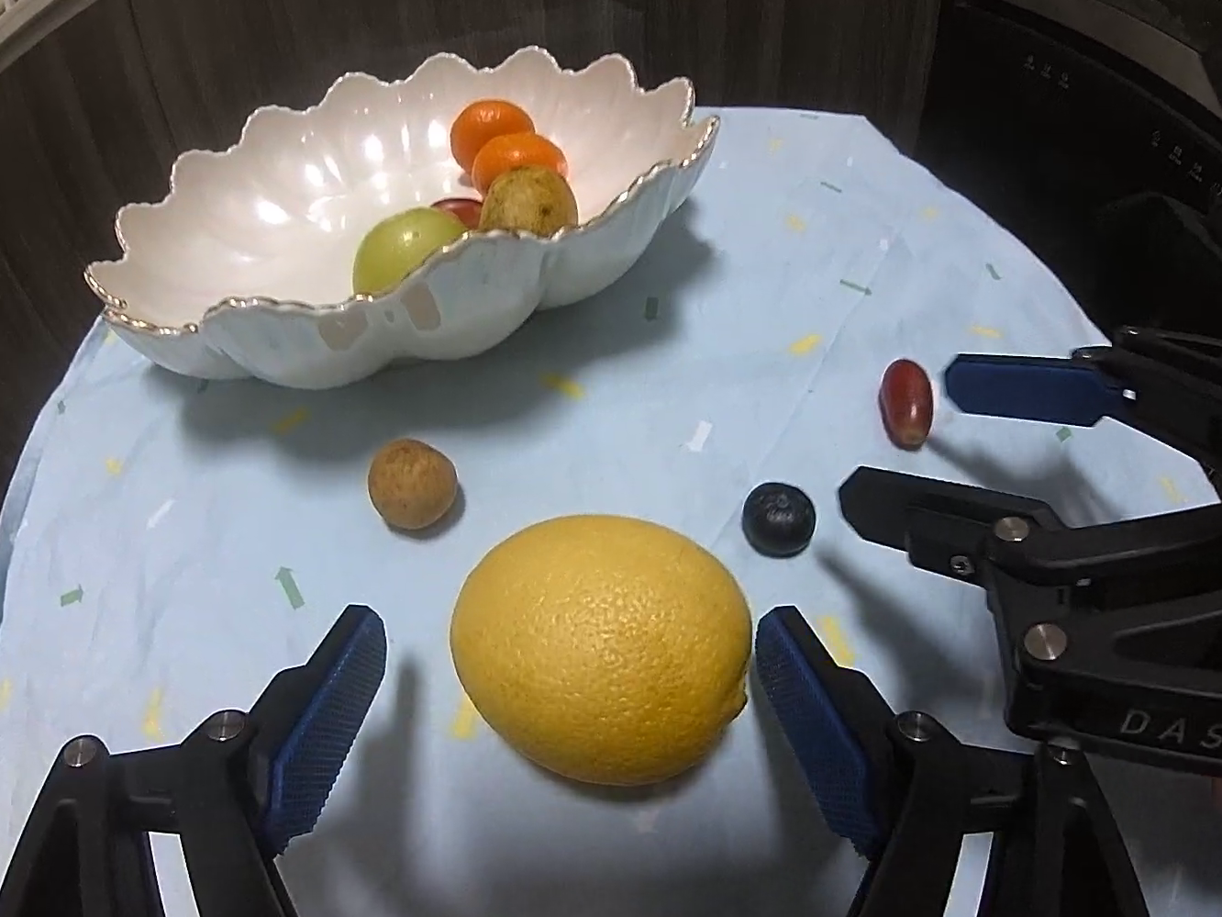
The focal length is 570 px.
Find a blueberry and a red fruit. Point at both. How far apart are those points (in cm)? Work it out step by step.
Blueberry: at (777, 520), depth ≈ 14.4 cm
Red fruit: at (905, 399), depth ≈ 16.3 cm
Gap across the image ≈ 6.6 cm
Depth gap = 16.3 − 14.4 = 1.9 cm
Total distance = √(gap across the image² + depth gap²) = √(6.6² + 1.9²) = 6.9 cm
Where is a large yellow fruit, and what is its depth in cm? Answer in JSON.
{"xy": [599, 640], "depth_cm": 8.7}
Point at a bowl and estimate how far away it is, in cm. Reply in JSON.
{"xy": [232, 275], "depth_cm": 23.8}
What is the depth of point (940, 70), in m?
0.478
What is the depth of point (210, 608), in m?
0.143
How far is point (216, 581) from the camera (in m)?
0.149
